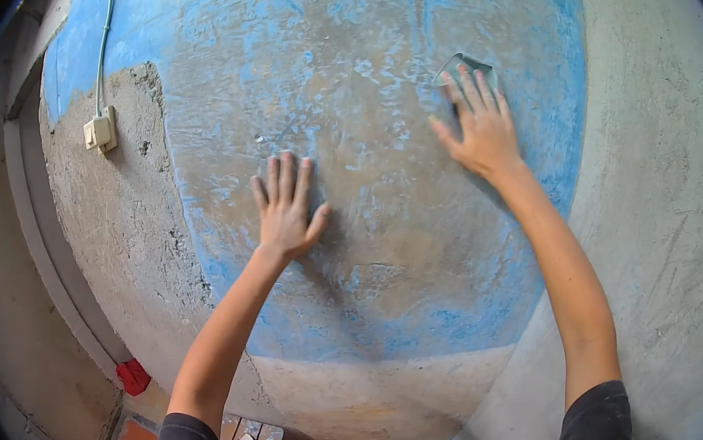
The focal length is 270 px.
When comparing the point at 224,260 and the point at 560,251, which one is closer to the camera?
the point at 560,251

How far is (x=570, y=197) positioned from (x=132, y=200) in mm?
942

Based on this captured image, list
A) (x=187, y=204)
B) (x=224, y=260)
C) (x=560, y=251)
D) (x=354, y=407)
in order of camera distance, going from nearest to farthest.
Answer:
1. (x=560, y=251)
2. (x=187, y=204)
3. (x=224, y=260)
4. (x=354, y=407)

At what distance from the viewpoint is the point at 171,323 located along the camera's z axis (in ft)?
2.027

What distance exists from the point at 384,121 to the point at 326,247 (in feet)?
0.787

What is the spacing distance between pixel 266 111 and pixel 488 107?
33.8 centimetres

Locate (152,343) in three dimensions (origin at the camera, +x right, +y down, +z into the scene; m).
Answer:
(-0.733, 0.433, 0.688)

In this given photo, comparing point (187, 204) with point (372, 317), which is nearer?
point (187, 204)

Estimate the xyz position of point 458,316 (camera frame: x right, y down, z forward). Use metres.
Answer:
(0.244, 0.219, 0.544)

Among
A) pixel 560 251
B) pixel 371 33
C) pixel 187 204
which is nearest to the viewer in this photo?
pixel 560 251

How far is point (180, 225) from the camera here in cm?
47.4

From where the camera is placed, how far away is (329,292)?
52.4 cm

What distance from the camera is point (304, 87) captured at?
0.362m

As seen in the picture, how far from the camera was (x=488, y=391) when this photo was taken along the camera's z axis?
27.38 inches

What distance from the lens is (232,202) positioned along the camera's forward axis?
17.51 inches

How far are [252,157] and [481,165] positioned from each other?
353 mm

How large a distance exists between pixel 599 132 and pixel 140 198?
0.937 metres

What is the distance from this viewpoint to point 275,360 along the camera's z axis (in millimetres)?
646

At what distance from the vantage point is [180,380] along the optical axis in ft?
0.702

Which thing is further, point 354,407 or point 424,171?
point 354,407

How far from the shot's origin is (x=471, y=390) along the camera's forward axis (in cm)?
69.3

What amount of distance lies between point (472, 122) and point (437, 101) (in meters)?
0.066

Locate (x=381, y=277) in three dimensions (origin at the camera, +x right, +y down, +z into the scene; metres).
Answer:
(0.057, 0.110, 0.502)
